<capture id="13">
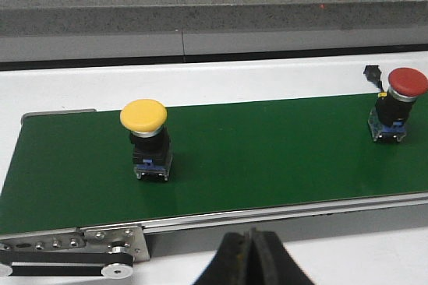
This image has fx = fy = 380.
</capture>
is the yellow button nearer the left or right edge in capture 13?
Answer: Left.
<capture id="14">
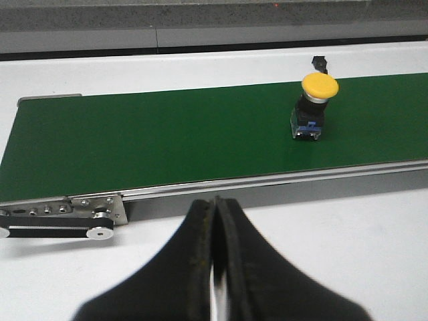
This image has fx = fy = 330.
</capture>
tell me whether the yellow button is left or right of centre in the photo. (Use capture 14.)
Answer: Right.
